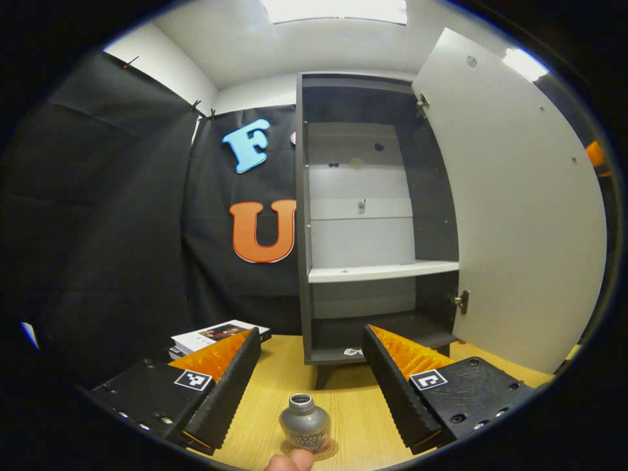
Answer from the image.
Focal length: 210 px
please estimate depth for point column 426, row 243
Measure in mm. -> 531
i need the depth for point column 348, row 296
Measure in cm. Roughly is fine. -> 59
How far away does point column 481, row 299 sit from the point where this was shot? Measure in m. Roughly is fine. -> 0.27
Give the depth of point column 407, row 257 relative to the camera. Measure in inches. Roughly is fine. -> 24
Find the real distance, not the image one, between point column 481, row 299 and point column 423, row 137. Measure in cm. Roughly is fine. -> 48
